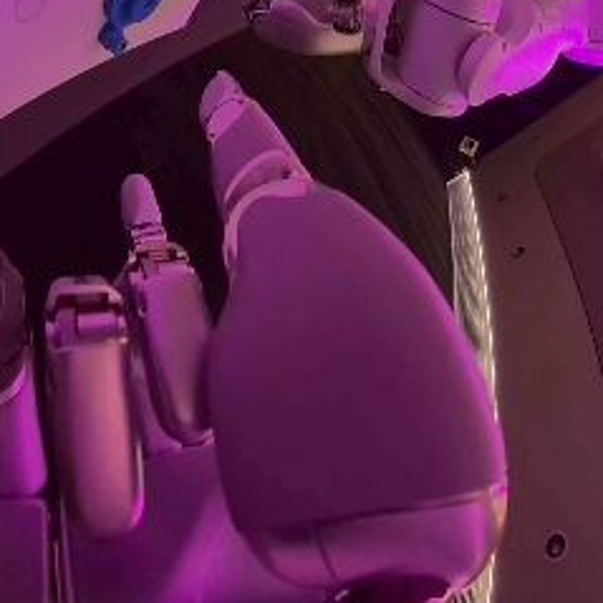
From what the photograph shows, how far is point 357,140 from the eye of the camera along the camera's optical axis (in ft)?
5.39

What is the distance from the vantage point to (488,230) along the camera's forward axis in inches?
94.74

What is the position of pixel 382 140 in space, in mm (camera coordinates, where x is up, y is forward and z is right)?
(767, 1965, 512)

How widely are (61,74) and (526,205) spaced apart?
279.4cm

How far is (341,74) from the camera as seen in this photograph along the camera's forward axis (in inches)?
69.82

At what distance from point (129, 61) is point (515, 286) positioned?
225.5 centimetres

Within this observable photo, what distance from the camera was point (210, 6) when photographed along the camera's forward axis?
380mm

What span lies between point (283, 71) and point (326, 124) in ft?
0.89

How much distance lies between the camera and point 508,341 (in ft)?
5.86

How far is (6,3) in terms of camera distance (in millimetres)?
106

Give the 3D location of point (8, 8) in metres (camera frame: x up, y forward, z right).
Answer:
(0.128, 0.110, -0.157)

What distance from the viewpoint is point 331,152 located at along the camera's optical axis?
54.38 inches

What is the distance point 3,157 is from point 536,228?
265.4 cm

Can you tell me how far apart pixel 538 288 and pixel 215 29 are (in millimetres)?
2089

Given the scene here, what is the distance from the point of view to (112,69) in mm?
291

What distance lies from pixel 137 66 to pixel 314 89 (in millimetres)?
1244

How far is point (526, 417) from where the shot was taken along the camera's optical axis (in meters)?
1.50

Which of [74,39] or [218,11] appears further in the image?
[218,11]

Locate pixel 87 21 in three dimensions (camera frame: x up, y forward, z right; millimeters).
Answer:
(168, 183, -157)
